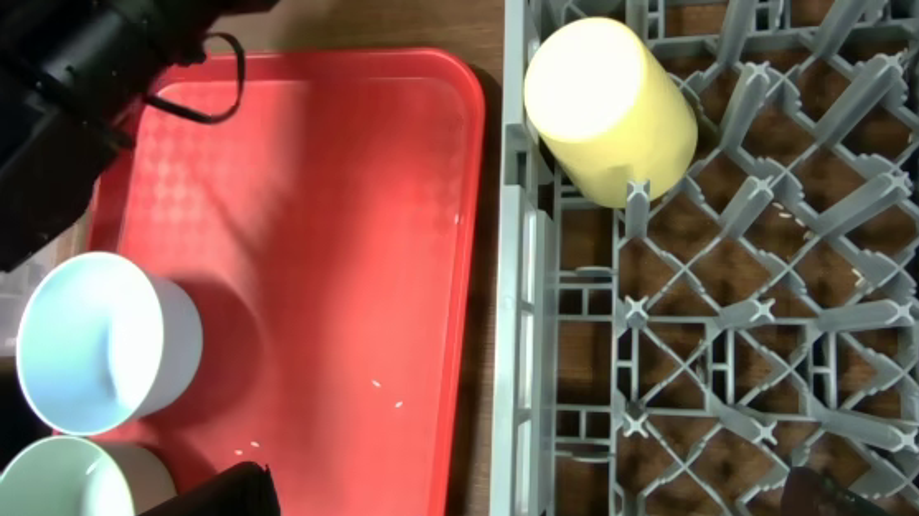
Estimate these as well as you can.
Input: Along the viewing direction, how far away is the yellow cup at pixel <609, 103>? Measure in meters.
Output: 0.233m
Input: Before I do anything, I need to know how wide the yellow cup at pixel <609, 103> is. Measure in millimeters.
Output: 62mm
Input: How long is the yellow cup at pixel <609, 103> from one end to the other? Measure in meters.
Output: 0.100m
